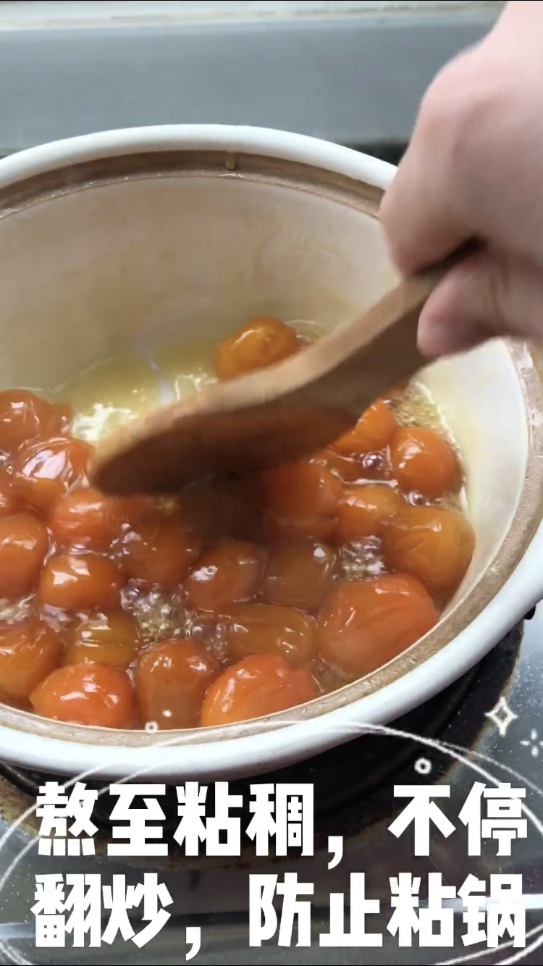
Input: What's the depth of the wooden spoon in this frame in mm?
Output: 420mm
